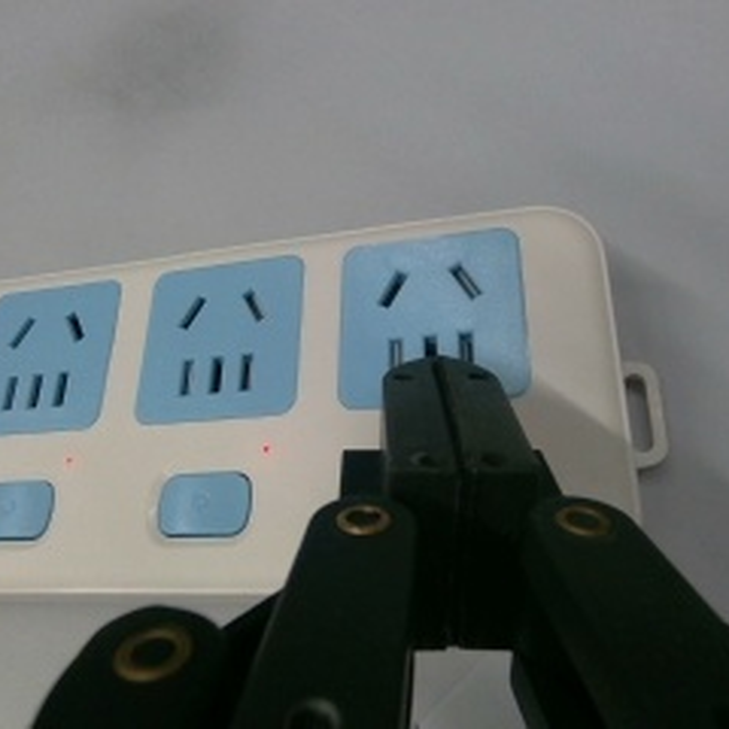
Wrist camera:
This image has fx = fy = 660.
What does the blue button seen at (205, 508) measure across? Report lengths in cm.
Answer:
1.1
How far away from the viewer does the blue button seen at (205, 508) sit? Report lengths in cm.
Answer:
11.9
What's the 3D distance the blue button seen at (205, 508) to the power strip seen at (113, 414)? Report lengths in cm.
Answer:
3.0
